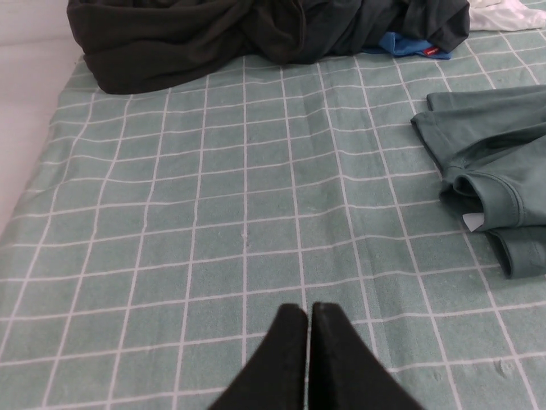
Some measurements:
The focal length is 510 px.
What's the z-distance of the point at 0,205 from the camera?
Answer: 56.7 centimetres
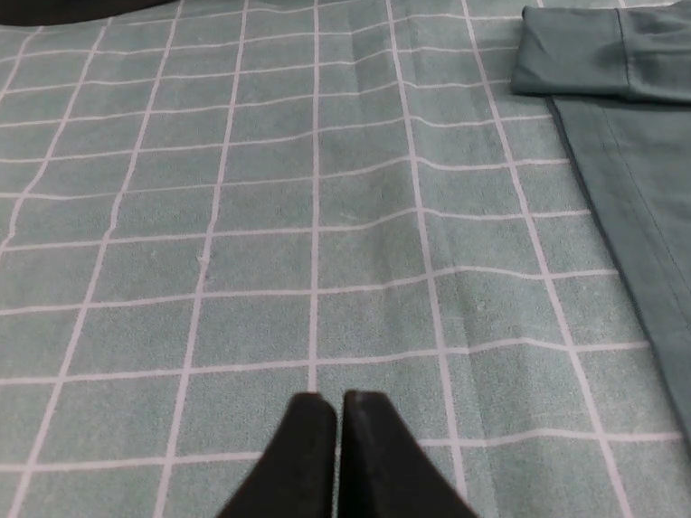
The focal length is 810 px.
What's the z-distance of the point at 37,354 from the camera?
Answer: 31.5 centimetres
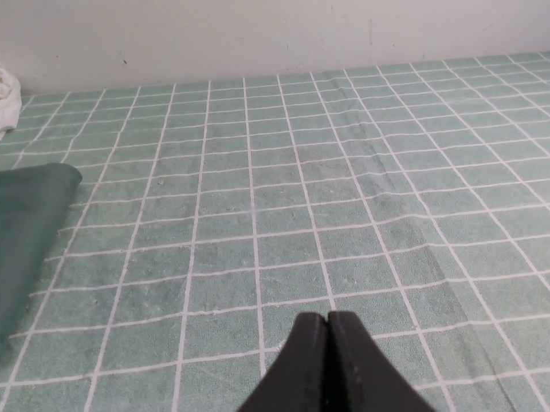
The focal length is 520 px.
What's the z-distance of the point at 439,277 from the camera?
Answer: 34.9 centimetres
